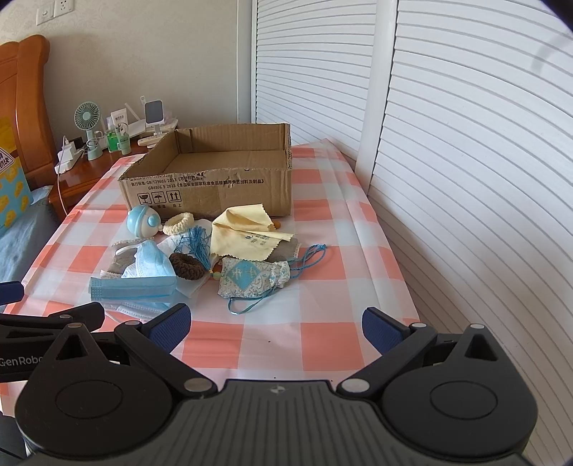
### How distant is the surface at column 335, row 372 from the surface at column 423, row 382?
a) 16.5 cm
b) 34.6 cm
a)

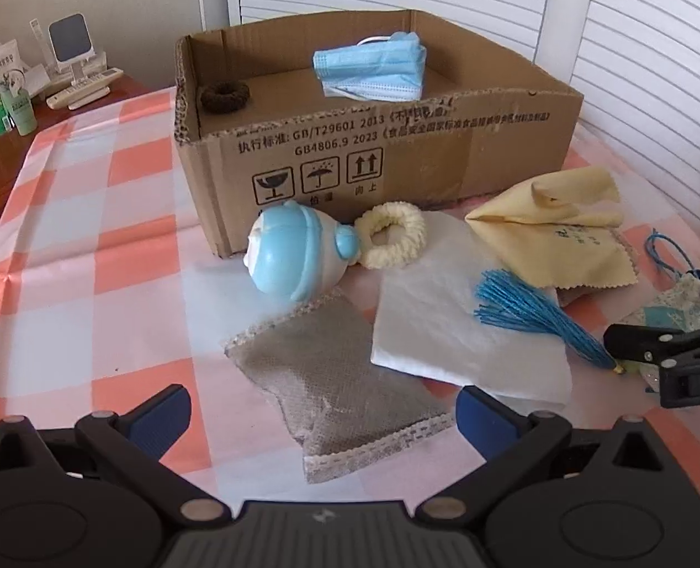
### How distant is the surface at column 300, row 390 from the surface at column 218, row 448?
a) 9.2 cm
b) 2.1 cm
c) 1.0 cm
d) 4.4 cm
d)

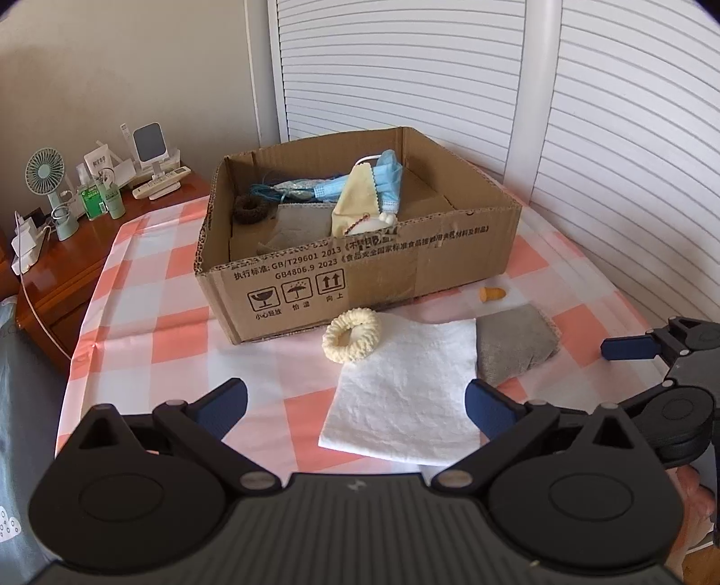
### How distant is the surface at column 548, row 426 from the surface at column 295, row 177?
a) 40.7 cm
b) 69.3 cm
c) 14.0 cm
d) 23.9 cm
a)

